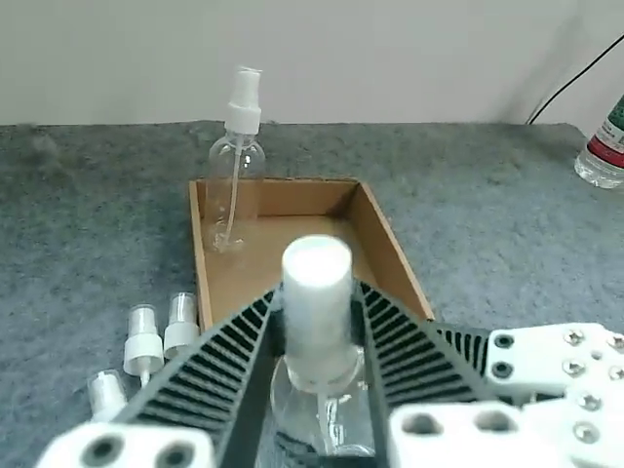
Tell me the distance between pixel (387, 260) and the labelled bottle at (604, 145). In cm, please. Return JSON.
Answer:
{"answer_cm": 43.6}
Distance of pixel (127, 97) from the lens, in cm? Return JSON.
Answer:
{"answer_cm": 55.6}
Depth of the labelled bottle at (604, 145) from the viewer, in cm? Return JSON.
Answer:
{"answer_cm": 63.0}
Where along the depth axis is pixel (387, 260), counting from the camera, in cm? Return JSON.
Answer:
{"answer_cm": 41.6}
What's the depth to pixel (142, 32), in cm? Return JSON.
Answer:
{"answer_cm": 51.1}
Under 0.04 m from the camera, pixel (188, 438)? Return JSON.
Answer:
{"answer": false}
